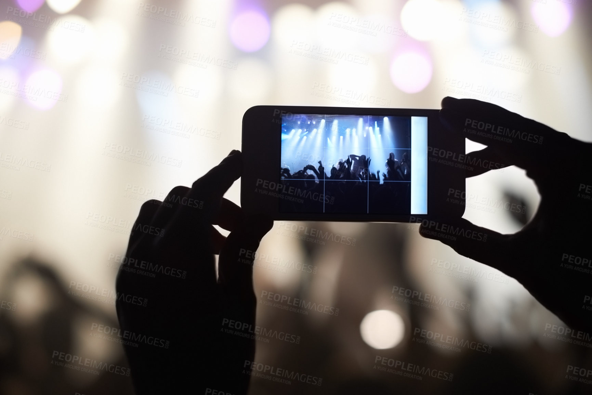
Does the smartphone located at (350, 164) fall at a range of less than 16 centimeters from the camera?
No
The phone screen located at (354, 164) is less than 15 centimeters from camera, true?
No
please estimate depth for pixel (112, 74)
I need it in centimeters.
27.4
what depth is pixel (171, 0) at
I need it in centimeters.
28.3
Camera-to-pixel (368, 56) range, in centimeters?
27.3
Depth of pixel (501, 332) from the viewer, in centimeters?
26.5
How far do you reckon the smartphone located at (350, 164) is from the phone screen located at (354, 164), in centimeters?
0.2
